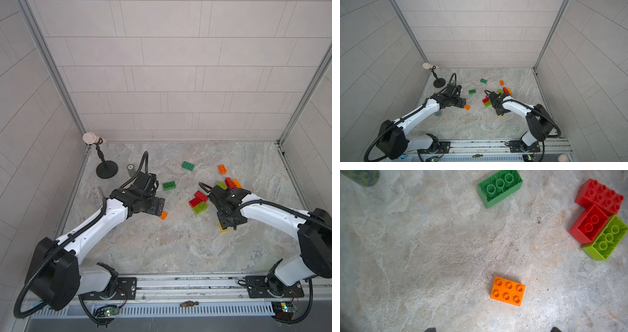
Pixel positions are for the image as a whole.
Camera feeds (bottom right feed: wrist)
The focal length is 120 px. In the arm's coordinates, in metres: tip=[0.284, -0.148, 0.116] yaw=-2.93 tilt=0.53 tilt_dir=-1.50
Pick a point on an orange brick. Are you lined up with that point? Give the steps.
Orange brick: at (507, 291)
Going straight down, the gripper lands at: (487, 298)
Gap right in the image ~ 0.028 m
Gap up in the image ~ 0.013 m
Image right, in the arm's axes = (cos(yaw), sin(yaw)) = (cos(-2.93), sin(-2.93)) = (-0.978, -0.210)
Image up, in the arm's axes = (-sin(yaw), cos(yaw)) = (0.210, -0.978)
Move = gap right * image right + gap up * image up = 0.028 * (-0.978, -0.210) + 0.013 * (0.210, -0.978) = (-0.025, -0.019) m
Goal = tip + move = (0.284, -0.148) + (-0.025, -0.019) = (0.259, -0.167) m
Length of the move = sqrt((-0.025)**2 + (-0.019)**2) = 0.031 m
Lined up (within 0.02 m)? 0.031 >= 0.02, so no
